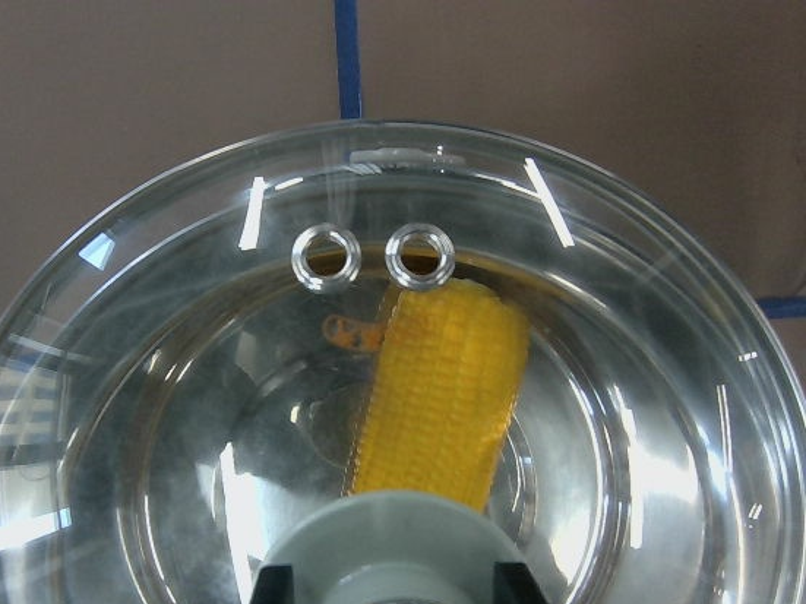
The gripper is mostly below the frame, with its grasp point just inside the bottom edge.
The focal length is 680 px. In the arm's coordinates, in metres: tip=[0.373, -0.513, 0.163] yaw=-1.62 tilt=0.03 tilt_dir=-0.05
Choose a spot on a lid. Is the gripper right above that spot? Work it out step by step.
Lid: at (164, 401)
Spot straight below the gripper: (392, 600)
Error right in the picture ≈ -0.075 m
Error up in the picture ≈ 0.036 m
Picture right, in the arm's axes = (cos(yaw), sin(yaw)) = (cos(-1.62), sin(-1.62)) = (-0.049, -0.999)
Picture up, in the arm's axes = (-sin(yaw), cos(yaw)) = (0.999, -0.049)
Move = error right * picture right + error up * picture up = -0.075 * (-0.049, -0.999) + 0.036 * (0.999, -0.049) = (0.040, 0.073) m
New position = tip + move = (0.373, -0.513) + (0.040, 0.073) = (0.413, -0.440) m
Distance to move = sqrt(0.040^2 + 0.073^2) = 0.083 m
Lined up (within 0.02 m)? 0.083 >= 0.02, so no
